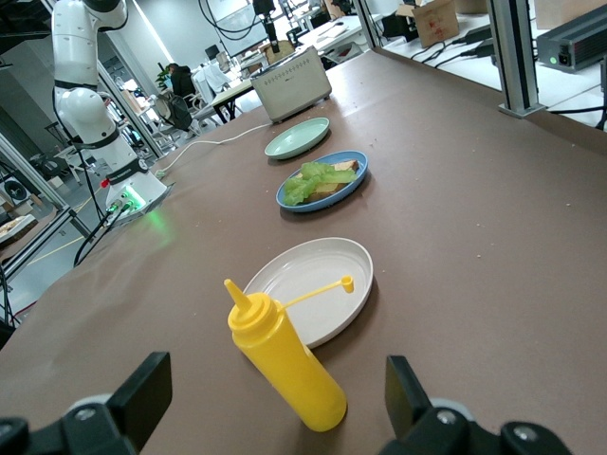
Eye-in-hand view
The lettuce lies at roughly 723mm from the camera.
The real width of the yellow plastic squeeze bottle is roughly 40mm.
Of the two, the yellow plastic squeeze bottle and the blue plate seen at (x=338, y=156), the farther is the blue plate.
